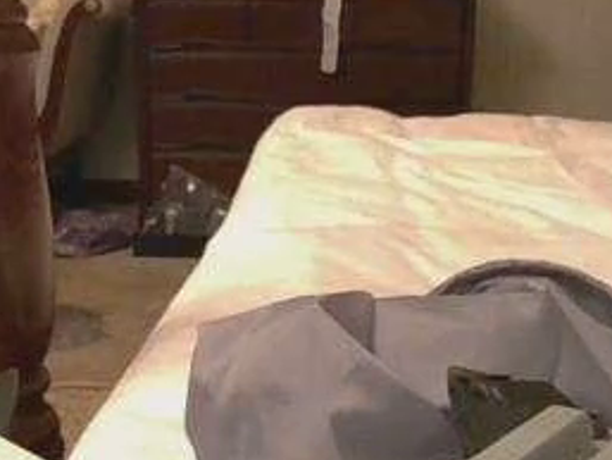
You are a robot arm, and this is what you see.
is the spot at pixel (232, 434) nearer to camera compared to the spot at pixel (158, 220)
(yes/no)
Yes

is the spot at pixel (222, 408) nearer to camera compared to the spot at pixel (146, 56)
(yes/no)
Yes

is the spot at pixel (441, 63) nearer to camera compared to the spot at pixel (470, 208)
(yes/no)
No

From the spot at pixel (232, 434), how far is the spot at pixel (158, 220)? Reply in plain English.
About 289 centimetres, straight-line.

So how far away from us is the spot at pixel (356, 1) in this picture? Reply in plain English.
Close to 322 centimetres.

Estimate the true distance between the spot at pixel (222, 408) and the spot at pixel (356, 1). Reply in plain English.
Straight line: 297 centimetres.

